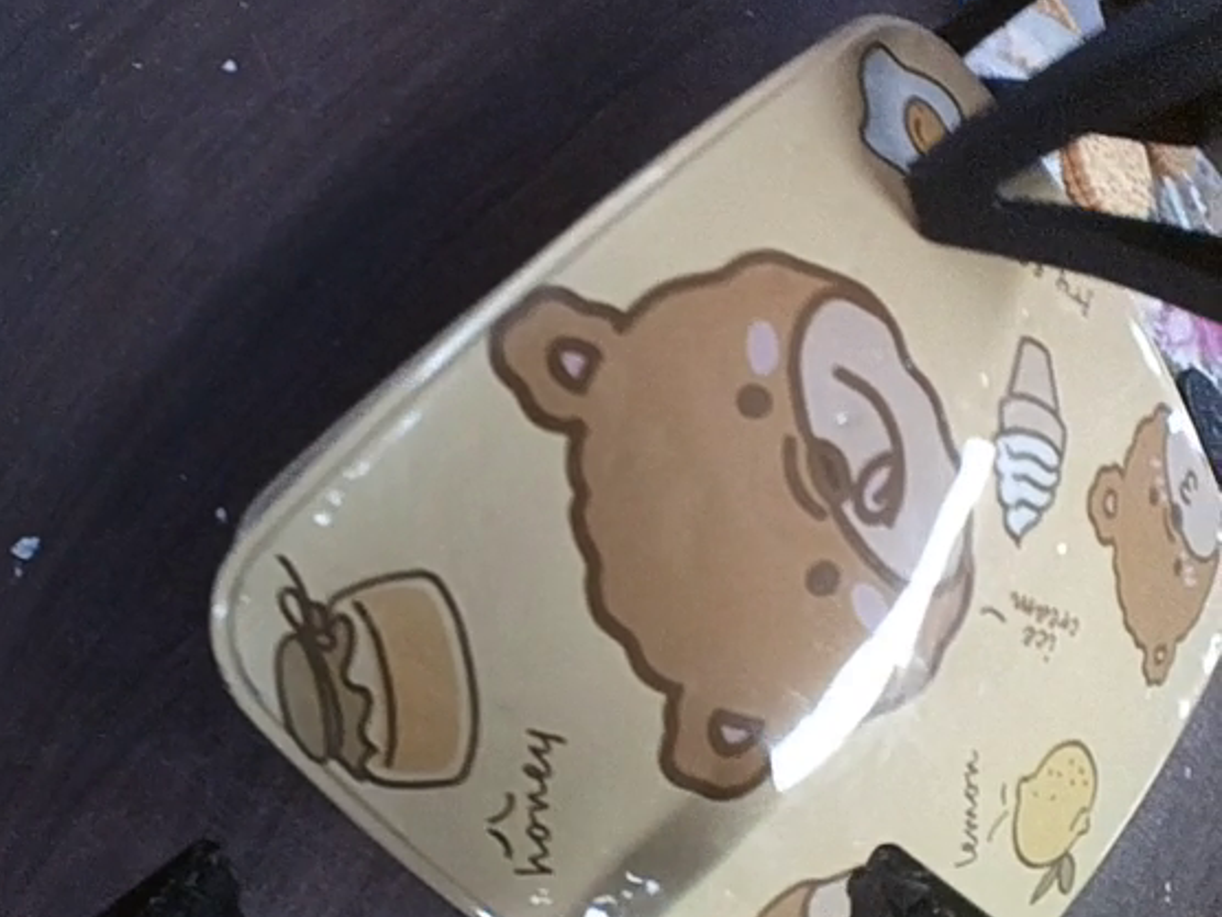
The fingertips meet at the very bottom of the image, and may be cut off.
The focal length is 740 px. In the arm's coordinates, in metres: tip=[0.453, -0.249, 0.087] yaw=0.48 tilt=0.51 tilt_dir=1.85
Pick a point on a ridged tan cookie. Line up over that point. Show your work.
Ridged tan cookie: pixel (1106, 172)
Where the gripper would land: (538, 875)
Gap right in the image ≈ 0.202 m
Gap up in the image ≈ 0.181 m
Image right, in the arm's axes = (cos(yaw), sin(yaw)) = (cos(0.48), sin(0.48)) = (0.887, 0.462)
Image up, in the arm's axes = (-sin(yaw), cos(yaw)) = (-0.462, 0.887)
Move = gap right * image right + gap up * image up = 0.202 * (0.887, 0.462) + 0.181 * (-0.462, 0.887) = (0.096, 0.254) m
Goal = tip + move = (0.453, -0.249) + (0.096, 0.254) = (0.549, 0.005) m
Distance to move = sqrt(0.096^2 + 0.254^2) = 0.272 m
Lined up to begin with (within 0.02 m)? 0.272 >= 0.02, so no
